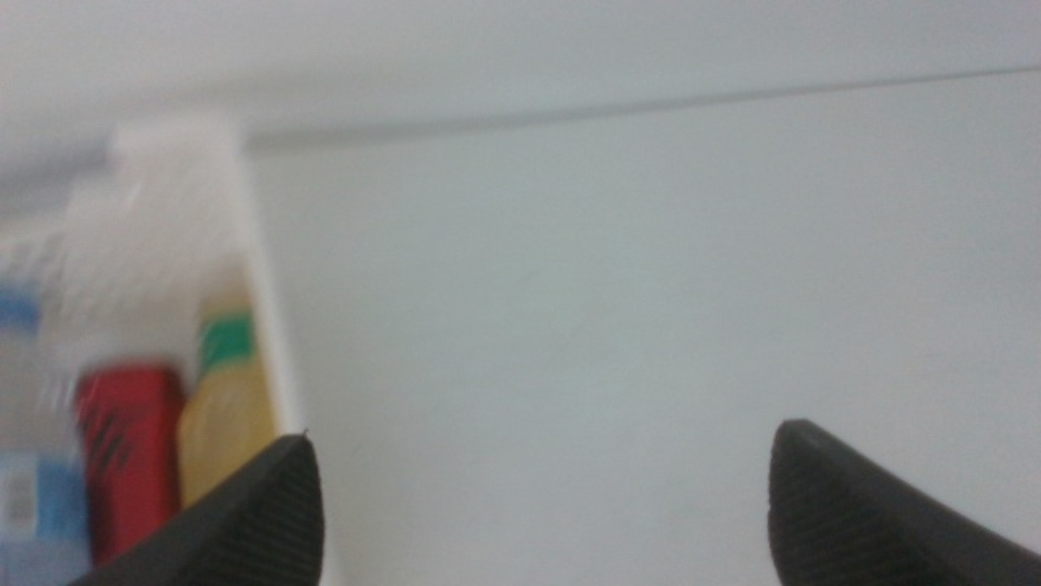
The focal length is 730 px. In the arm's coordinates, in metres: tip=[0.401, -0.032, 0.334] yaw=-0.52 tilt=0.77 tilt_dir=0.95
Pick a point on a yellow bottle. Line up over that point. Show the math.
Yellow bottle: pixel (226, 414)
Where the gripper would land: (488, 559)
Error right in the picture ≈ -0.138 m
Error up in the picture ≈ 0.076 m
Picture right, in the arm's axes = (cos(yaw), sin(yaw)) = (cos(-0.52), sin(-0.52)) = (0.868, -0.497)
Picture up, in the arm's axes = (-sin(yaw), cos(yaw)) = (0.497, 0.868)
Move = error right × picture right + error up × picture up = -0.138 × (0.868, -0.497) + 0.076 × (0.497, 0.868) = (-0.082, 0.135) m
Goal = tip + move = (0.401, -0.032) + (-0.082, 0.135) = (0.319, 0.103) m
Length of the move = √((-0.082)² + 0.135²) = 0.158 m
Lined up before moving (within 0.02 m)? 0.158 ≥ 0.02, so no
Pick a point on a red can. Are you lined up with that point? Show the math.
Red can: pixel (132, 456)
Where the gripper would land: (488, 559)
Error right in the picture ≈ -0.180 m
Error up in the picture ≈ 0.055 m
Picture right, in the arm's axes = (cos(yaw), sin(yaw)) = (cos(-0.52), sin(-0.52)) = (0.868, -0.497)
Picture up, in the arm's axes = (-sin(yaw), cos(yaw)) = (0.497, 0.868)
Move = error right × picture right + error up × picture up = -0.180 × (0.868, -0.497) + 0.055 × (0.497, 0.868) = (-0.129, 0.137) m
Goal = tip + move = (0.401, -0.032) + (-0.129, 0.137) = (0.272, 0.105) m
Length of the move = √((-0.129)² + 0.137²) = 0.188 m
Lined up (within 0.02 m)? 0.188 ≥ 0.02, so no
